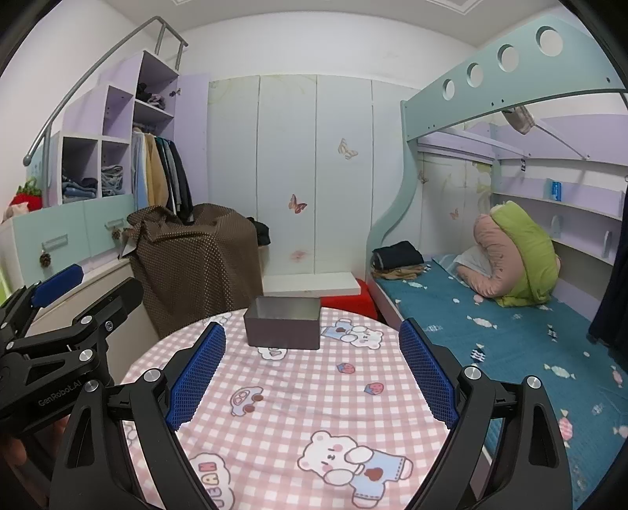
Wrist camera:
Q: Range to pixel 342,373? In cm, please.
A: 38.0 centimetres.
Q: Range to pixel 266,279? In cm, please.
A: 169.6 centimetres.
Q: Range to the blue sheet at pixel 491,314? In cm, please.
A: 98.8 centimetres.
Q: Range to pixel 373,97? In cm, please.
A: 142.5 centimetres.
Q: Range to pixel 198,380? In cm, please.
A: 7.8 centimetres.
